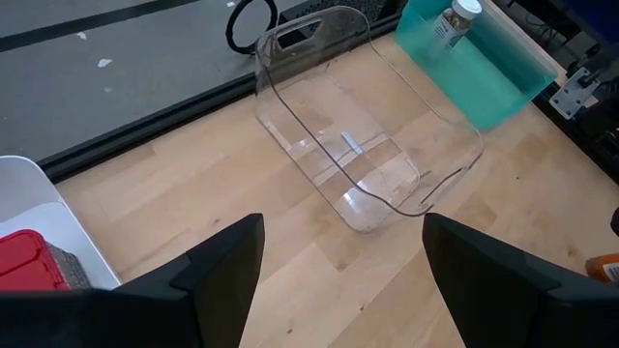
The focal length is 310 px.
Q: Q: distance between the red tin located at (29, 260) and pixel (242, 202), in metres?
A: Roughly 0.191 m
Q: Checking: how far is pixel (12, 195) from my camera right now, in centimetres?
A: Roughly 27.2 cm
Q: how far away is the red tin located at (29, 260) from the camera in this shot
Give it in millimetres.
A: Roughly 215 mm
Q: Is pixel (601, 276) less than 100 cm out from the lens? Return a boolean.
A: True
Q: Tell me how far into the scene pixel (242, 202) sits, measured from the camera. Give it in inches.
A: Roughly 14.4 in
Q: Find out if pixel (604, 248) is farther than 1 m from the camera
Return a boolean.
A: False
